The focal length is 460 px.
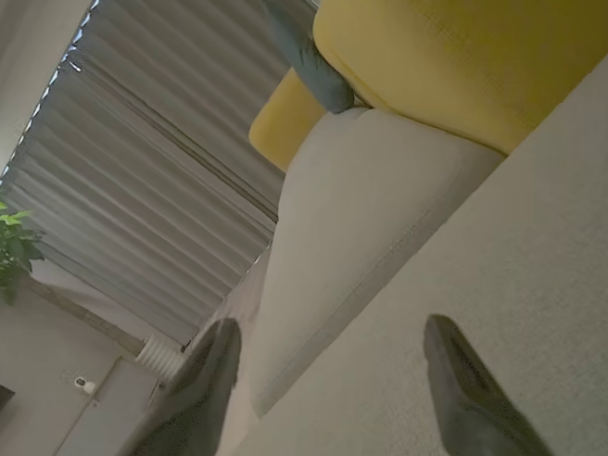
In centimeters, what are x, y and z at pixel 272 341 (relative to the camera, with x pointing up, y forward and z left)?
(-19.1, 75.4, 5.4)

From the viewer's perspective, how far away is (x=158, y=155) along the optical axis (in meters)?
3.866

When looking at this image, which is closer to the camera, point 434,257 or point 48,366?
point 434,257

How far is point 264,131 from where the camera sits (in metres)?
2.971

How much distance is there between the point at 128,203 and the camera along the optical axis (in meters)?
3.976

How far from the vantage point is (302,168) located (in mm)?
1942

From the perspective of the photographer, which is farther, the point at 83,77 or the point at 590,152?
the point at 83,77

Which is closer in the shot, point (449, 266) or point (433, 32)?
point (449, 266)

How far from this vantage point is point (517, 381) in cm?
22.4

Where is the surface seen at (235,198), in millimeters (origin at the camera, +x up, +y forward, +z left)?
(232, 3895, 562)

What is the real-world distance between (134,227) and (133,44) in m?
1.412

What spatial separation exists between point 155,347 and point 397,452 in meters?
3.594

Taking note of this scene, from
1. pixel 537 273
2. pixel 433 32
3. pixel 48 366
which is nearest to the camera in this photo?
pixel 537 273

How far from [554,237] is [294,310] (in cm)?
52.0

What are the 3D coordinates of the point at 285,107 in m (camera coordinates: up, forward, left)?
(0.712, 2.866, 0.105)

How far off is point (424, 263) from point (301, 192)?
3.613 feet

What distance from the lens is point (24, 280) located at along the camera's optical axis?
342.8cm

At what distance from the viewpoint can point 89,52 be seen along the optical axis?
3.662 meters

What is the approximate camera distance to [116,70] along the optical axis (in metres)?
3.703

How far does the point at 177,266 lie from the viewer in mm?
4125

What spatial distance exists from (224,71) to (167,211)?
1.219 metres

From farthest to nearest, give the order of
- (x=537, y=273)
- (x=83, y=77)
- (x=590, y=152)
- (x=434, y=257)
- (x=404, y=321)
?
(x=83, y=77), (x=434, y=257), (x=404, y=321), (x=590, y=152), (x=537, y=273)

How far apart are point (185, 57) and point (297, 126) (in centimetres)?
131.5
